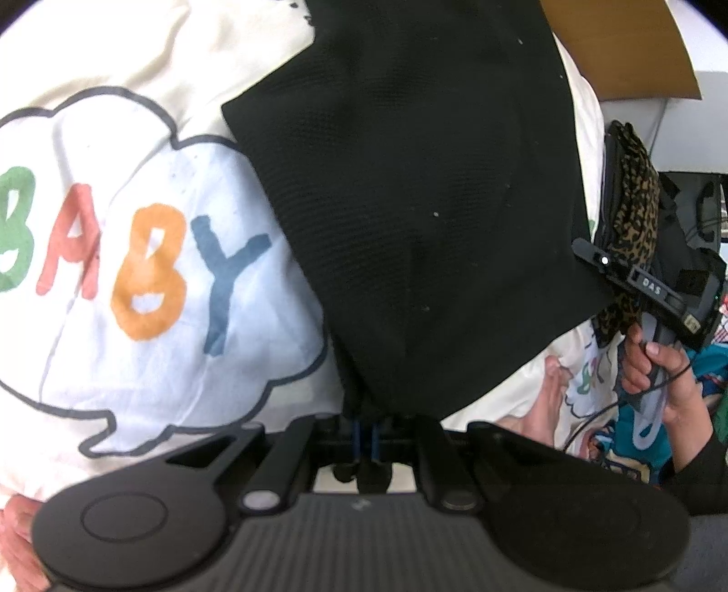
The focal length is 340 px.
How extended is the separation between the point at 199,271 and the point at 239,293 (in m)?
0.018

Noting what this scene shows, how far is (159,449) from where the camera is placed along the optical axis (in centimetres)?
10.8

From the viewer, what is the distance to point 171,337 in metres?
0.107

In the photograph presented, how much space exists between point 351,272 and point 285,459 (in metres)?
0.080

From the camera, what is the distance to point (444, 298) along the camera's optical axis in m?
0.187

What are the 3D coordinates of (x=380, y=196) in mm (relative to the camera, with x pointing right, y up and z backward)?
(8, 54, -143)

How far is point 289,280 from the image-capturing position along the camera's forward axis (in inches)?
5.23

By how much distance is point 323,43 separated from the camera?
4.89 inches

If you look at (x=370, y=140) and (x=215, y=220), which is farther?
(x=370, y=140)

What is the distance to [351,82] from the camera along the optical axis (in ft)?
0.441

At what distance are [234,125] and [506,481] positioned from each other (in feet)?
0.477

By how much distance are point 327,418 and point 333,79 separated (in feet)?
0.480

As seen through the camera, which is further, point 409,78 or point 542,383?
point 542,383

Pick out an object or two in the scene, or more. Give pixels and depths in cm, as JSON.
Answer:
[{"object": "cream sheet", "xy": [150, 291], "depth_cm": 10.2}, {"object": "black garment", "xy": [422, 218], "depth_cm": 16.0}]

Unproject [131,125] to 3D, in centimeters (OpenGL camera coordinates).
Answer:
(-8.8, 7.3, -8.9)

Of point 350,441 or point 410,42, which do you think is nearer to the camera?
point 350,441

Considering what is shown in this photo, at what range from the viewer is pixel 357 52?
13.8 centimetres

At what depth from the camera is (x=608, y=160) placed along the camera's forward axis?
1.119 feet
